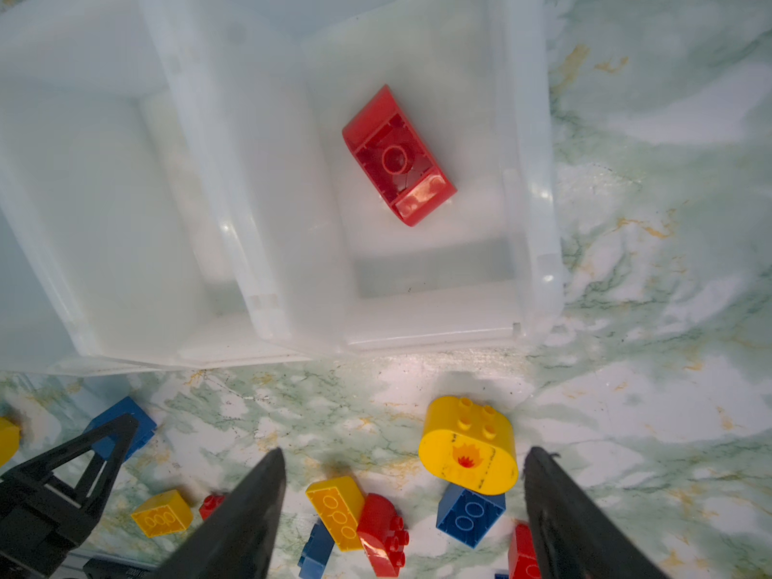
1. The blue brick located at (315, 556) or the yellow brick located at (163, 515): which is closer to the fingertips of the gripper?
the blue brick
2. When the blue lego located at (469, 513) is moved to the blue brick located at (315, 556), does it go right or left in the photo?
left
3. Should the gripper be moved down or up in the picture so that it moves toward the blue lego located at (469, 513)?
down
